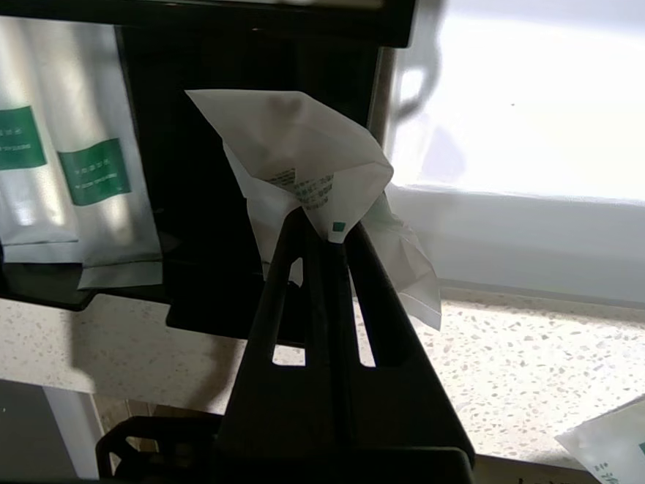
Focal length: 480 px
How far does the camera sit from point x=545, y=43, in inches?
Around 10.7 in.
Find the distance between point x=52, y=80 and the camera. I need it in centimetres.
Approximately 18.1 cm.
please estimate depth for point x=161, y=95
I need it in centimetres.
Roughly 19.9 cm from the viewpoint.
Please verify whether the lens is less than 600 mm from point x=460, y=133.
yes
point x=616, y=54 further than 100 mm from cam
yes
